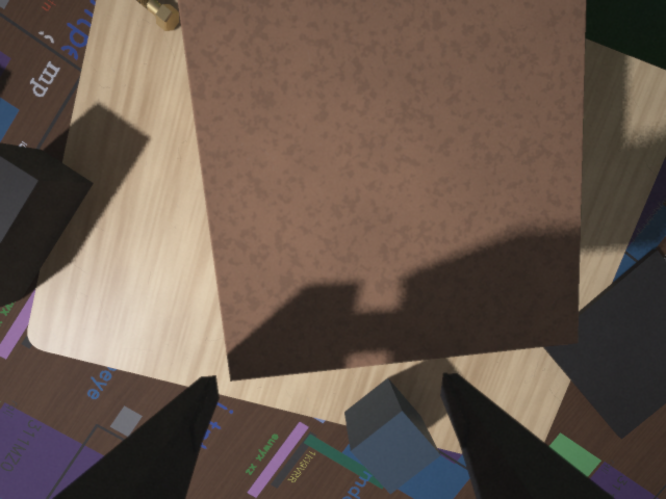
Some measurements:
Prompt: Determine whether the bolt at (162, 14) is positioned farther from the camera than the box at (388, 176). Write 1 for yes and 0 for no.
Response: 1

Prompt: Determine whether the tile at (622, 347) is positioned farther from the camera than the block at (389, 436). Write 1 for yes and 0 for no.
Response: 1

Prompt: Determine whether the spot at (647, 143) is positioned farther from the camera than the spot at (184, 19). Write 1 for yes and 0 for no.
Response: 1

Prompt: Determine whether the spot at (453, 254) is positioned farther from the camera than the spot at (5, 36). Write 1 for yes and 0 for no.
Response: 0

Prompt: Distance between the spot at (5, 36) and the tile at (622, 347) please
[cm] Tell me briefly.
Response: Measured in 3D, the distance from the spot at (5, 36) to the tile at (622, 347) is 47.5 cm.

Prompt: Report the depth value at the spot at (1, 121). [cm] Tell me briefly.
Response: Along the camera's viewing axis, the spot at (1, 121) is 23.0 cm out.

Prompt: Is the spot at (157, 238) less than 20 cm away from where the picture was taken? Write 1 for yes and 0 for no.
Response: 0

